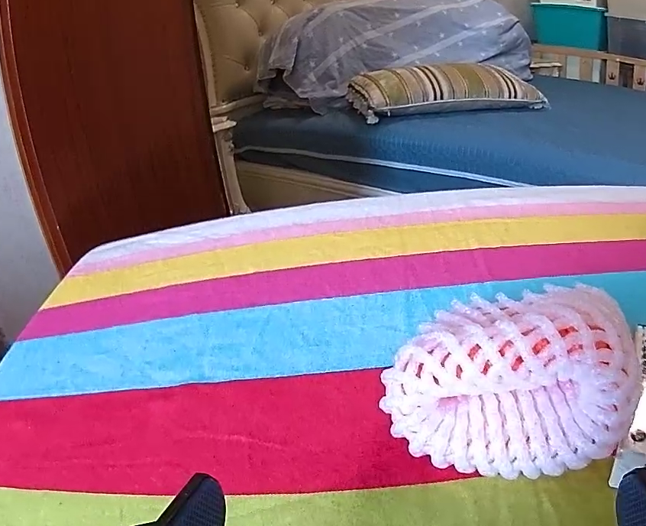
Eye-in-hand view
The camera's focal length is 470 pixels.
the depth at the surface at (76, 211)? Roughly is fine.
22 inches

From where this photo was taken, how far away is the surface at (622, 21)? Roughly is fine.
98 inches

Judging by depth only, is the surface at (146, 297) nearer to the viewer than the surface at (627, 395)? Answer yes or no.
No

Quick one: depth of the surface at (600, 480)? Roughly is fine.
5 inches

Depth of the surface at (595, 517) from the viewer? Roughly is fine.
5 inches

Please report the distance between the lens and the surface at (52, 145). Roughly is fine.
21 inches

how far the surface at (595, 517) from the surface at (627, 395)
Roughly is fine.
2 inches

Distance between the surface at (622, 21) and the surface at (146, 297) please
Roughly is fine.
137 inches

